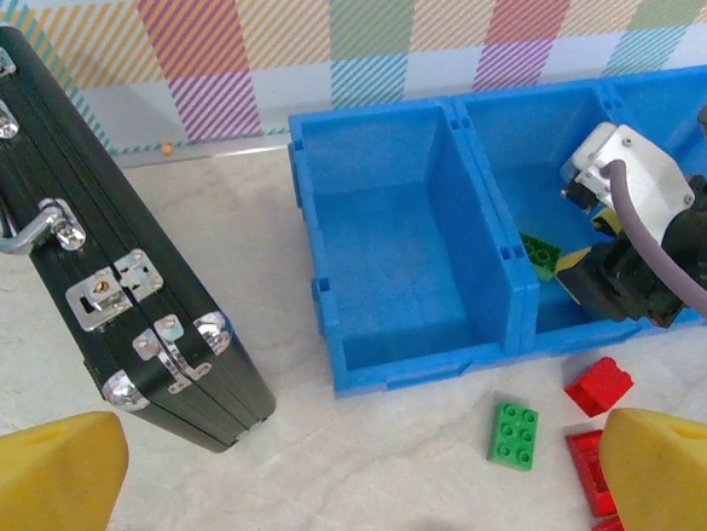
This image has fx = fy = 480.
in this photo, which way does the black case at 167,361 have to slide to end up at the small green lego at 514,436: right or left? right
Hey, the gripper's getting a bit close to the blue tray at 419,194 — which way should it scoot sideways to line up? right
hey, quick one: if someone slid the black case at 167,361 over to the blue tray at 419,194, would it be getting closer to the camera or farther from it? farther
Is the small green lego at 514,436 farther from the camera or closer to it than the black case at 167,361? farther
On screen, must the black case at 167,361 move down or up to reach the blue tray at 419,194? up
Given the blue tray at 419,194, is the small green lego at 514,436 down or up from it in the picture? down
